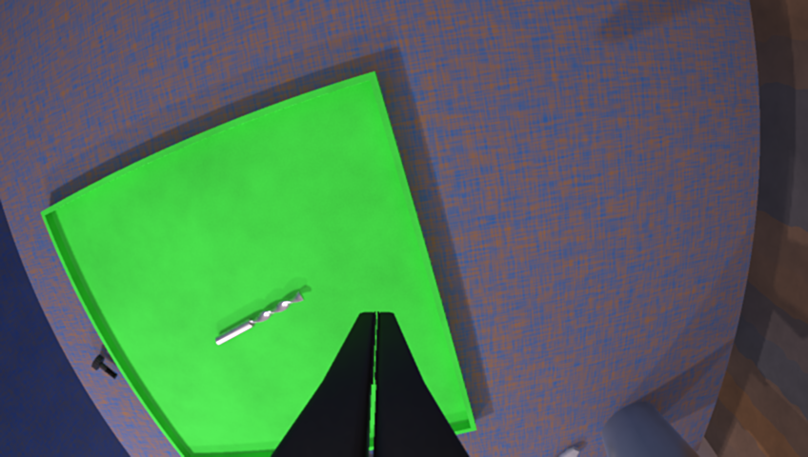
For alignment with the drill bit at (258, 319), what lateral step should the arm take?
left by 85mm
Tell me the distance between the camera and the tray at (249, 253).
251mm
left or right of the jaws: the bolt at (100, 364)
left
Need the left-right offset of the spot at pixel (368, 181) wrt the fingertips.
left by 8mm
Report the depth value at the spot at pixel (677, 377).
293mm
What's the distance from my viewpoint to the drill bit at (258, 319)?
261mm
